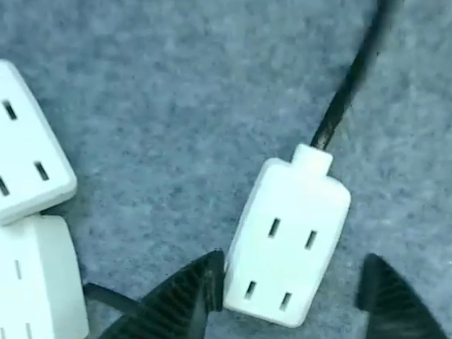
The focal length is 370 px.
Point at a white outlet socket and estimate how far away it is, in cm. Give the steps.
Position in the image: (286, 241)
Edges: (257, 317), (318, 149)
Size in the image = sqrt((318 - 257)^2 + (317 - 149)^2) = 179 px
Physical size ≈ 5.3 cm
Distance from the camera = focal length * physical size / size in the image = 370 * 5.3 / 179 = 11.0 cm
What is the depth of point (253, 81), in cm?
11.7
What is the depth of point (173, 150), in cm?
12.6
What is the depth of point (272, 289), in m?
0.111
